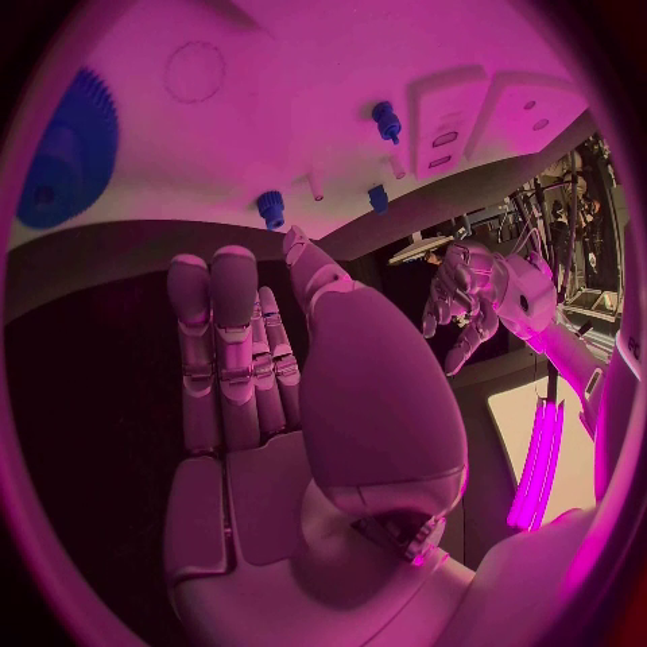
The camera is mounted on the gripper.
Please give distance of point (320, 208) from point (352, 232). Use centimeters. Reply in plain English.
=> Between point (320, 208) and point (352, 232), the distance is 16.5 cm.
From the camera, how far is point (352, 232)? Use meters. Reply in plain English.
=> The camera is separated from point (352, 232) by 0.335 m.
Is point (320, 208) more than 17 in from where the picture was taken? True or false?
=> false
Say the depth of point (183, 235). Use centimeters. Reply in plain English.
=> Point (183, 235) is at a depth of 13.3 cm.
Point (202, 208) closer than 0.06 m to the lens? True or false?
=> false
